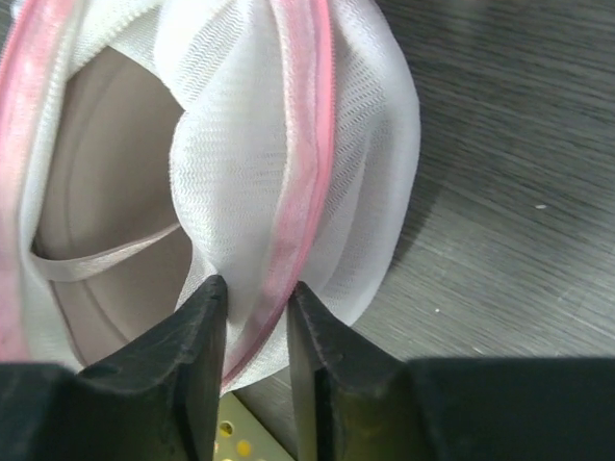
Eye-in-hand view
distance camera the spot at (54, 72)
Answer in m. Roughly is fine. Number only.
0.14
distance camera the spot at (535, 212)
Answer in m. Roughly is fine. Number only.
0.16
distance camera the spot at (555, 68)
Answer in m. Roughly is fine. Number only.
0.14
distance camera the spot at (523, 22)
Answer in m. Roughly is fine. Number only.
0.14
